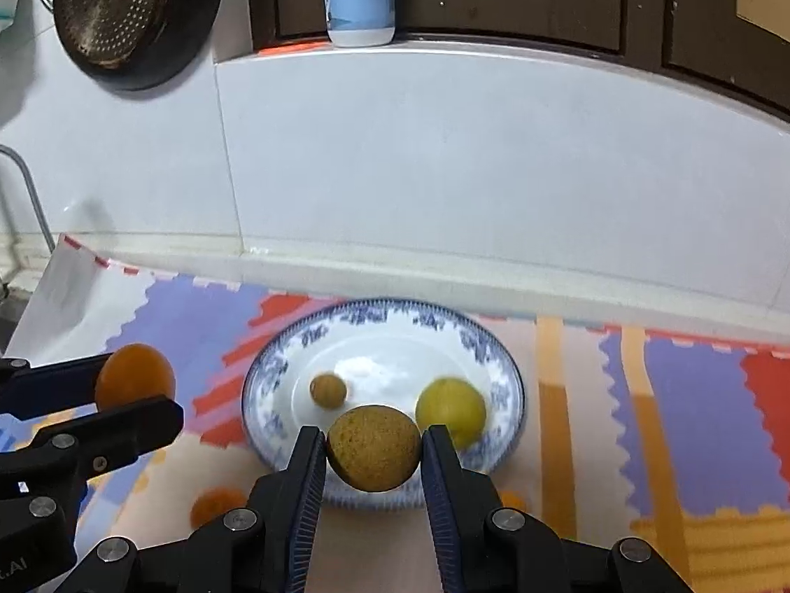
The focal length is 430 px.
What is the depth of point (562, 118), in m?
0.29
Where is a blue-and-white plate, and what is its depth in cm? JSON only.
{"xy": [388, 348], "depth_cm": 37.9}
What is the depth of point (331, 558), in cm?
23.3
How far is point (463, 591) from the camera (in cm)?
6.4
